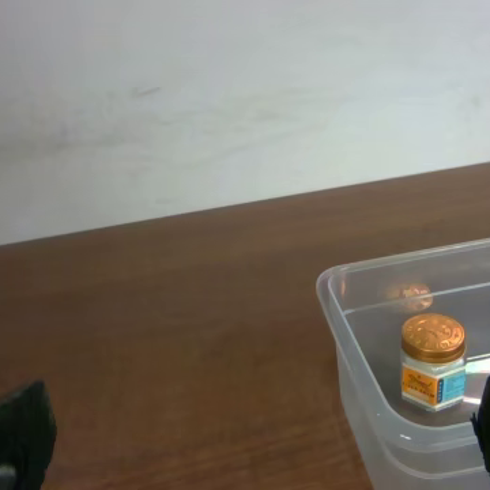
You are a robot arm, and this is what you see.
Input: How far forward along the gripper's axis does the cap at <433, 332> sit relative to the gripper's fingertips? Answer in centimeters.
Output: 15.9
Input: I need to center on the cap at <433, 332>. Shift left or right?
Output: right
